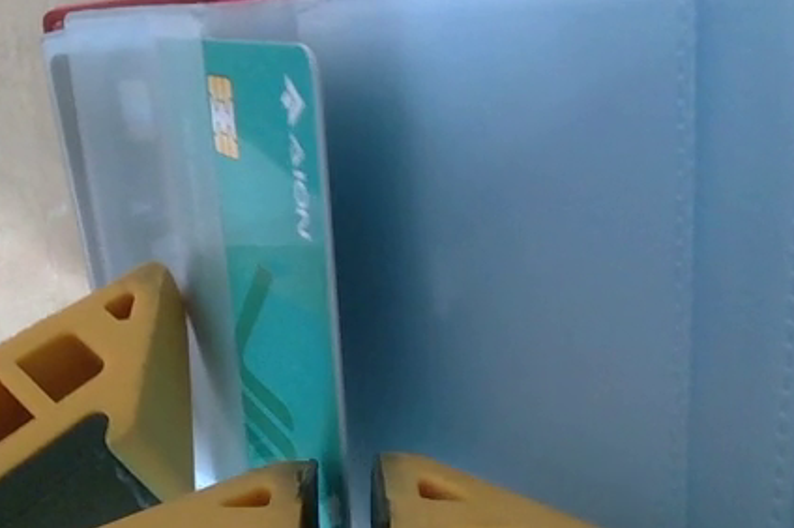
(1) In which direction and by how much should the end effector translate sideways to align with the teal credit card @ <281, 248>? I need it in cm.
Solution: left 0.9
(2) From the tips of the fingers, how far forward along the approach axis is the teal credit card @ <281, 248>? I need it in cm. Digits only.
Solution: 1.8
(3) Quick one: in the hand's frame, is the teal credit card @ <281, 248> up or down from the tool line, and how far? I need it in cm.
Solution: up 2.5
